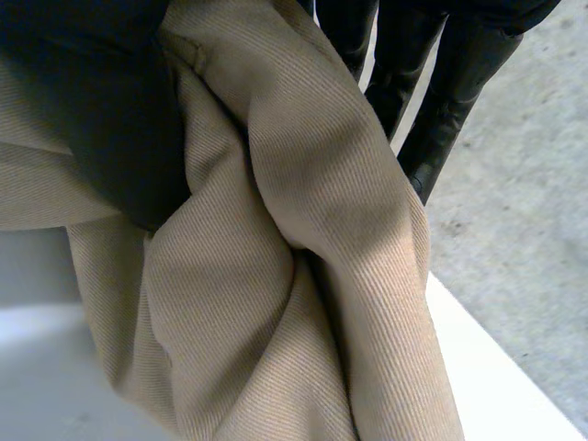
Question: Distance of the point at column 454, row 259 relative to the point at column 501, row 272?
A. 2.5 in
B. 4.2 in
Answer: A

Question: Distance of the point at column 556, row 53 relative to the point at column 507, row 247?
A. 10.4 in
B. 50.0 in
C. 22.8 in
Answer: A

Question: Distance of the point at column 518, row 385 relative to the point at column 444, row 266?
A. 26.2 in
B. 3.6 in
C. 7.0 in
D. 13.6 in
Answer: C

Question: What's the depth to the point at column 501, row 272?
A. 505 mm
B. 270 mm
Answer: A

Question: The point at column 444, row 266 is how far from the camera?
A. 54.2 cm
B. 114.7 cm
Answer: A

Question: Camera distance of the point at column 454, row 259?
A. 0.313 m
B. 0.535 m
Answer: B

